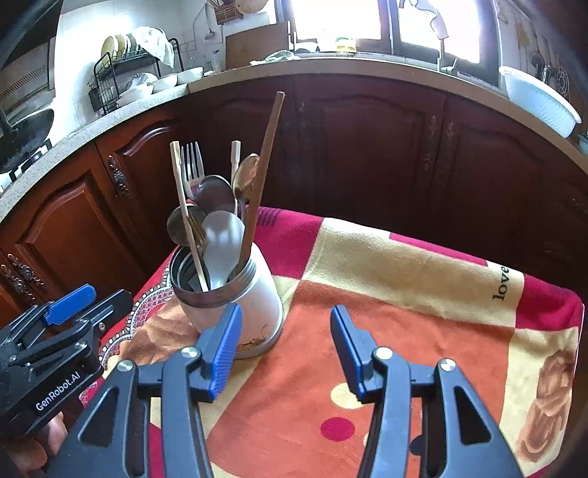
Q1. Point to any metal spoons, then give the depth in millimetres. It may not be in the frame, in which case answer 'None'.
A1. (217, 191), 190mm

